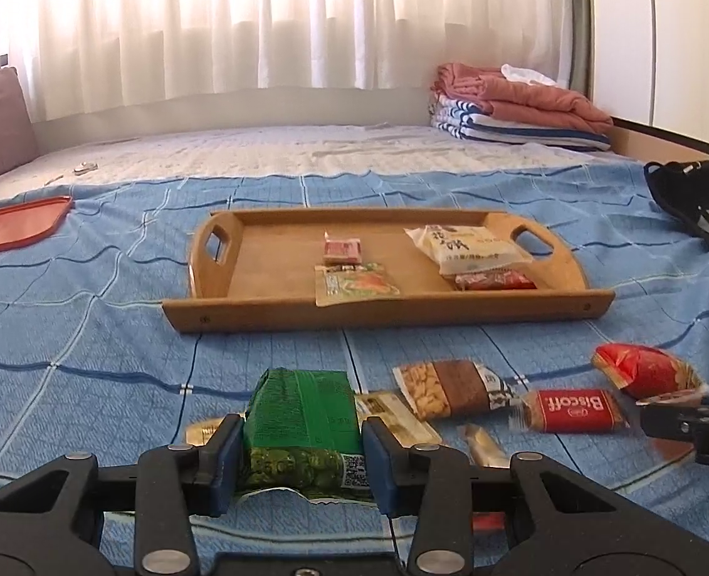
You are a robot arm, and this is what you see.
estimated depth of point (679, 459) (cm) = 21.7
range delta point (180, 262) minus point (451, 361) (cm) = 15.9
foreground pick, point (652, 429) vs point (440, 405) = point (652, 429)
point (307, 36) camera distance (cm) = 149.2
